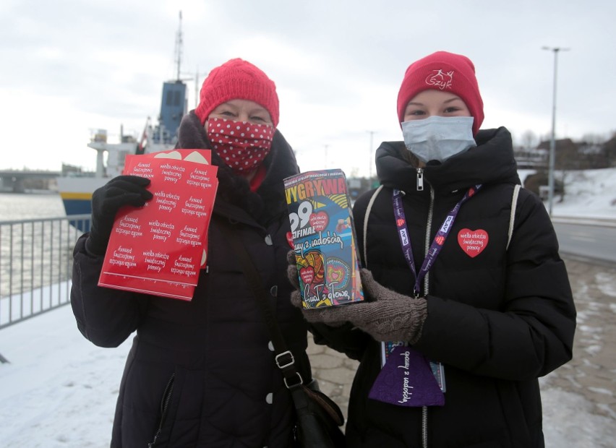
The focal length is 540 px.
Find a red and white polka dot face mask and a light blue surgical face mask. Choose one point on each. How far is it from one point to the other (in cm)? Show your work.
Red and white polka dot face mask: at (240, 143), depth ≈ 119.6 cm
Light blue surgical face mask: at (438, 136), depth ≈ 108.1 cm
Offset across the image ≈ 41.0 cm
Depth offset = 119.6 − 108.1 = 11.5 cm
Total distance = √(offset across the image² + depth offset²) = √(41.0² + 11.5²) = 42.6 cm
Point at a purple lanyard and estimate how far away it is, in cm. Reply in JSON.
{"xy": [435, 242], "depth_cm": 98.3}
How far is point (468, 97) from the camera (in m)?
1.09
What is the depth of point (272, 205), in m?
1.20
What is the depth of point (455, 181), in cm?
99.4
